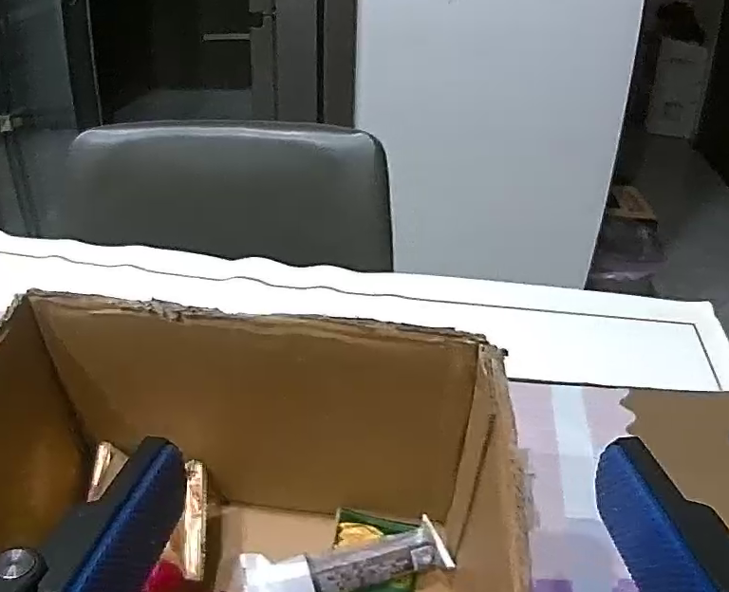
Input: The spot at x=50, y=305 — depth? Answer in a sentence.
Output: The depth is 26.5 cm.
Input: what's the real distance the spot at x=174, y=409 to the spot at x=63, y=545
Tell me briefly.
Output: About 22.6 cm, straight-line.
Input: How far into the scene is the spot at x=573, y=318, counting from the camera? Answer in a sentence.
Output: The camera is 50.7 cm from the spot at x=573, y=318.
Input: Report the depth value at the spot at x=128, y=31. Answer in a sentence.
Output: Its depth is about 313.0 cm.
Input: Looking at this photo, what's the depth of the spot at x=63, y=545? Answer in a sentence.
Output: The depth is 7.7 cm.
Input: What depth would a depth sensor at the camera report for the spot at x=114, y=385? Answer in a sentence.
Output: The spot at x=114, y=385 sits about 29.1 cm away.
